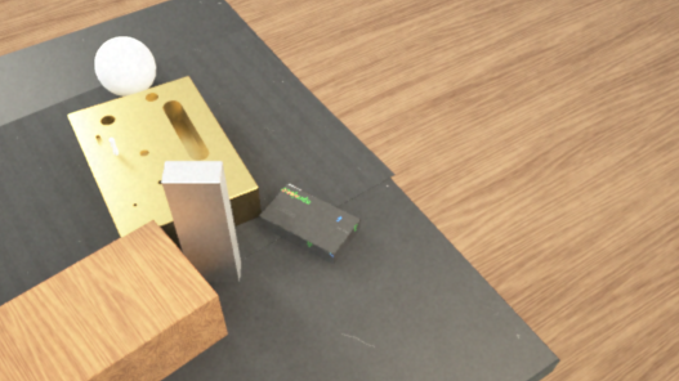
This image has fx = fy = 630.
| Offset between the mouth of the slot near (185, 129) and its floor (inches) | 1.1 inches |
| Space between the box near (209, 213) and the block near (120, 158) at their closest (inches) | 0.9 inches |
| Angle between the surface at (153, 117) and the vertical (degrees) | 90° |
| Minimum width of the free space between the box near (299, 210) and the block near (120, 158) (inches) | 0.3 inches |
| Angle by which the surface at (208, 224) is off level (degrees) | 90° |
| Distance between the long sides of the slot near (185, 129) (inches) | 0.8 inches |
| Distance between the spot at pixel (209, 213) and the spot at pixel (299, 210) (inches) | 5.4 inches |
